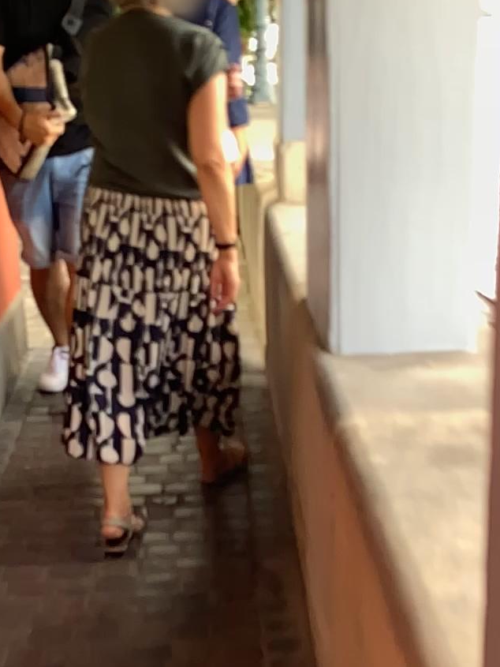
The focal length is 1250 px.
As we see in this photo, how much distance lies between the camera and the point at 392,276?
8.34 ft

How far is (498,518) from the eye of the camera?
3.26 ft

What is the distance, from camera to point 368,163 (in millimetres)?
2569

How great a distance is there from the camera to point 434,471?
1927 mm

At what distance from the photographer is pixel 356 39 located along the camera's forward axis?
2563 millimetres

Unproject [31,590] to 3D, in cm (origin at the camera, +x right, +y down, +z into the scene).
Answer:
(-56, 65, 315)

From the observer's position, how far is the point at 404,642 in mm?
1547

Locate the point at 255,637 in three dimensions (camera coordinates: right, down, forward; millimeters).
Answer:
(15, 713, 2890)

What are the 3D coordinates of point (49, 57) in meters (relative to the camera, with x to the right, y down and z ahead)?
(-0.67, -0.92, 4.29)

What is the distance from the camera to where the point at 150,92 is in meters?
3.18

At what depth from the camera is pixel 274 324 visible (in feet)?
10.3

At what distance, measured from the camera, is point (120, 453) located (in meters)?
3.41
